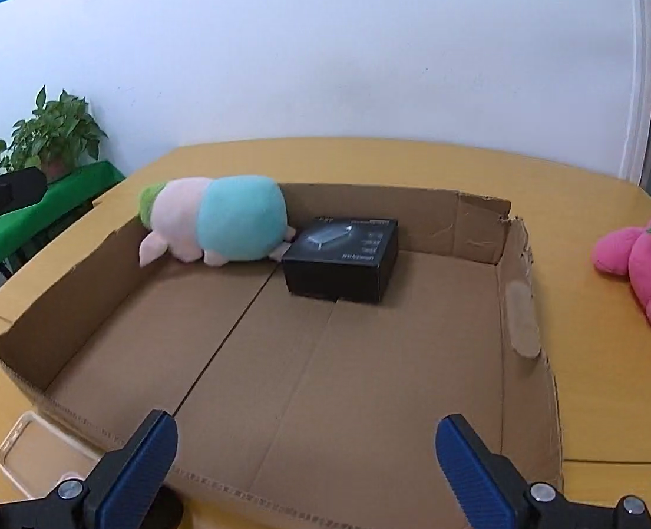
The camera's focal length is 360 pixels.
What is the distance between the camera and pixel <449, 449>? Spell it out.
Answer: Nine centimetres
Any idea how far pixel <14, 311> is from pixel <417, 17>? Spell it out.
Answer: One hundred centimetres
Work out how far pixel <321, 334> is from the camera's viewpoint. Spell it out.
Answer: Thirty-three centimetres
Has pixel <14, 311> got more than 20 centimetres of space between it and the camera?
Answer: Yes
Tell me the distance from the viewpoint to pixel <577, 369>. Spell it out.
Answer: Twenty-eight centimetres
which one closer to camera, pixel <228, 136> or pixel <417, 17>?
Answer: Pixel <417, 17>
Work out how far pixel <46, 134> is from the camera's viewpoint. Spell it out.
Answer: Ninety centimetres
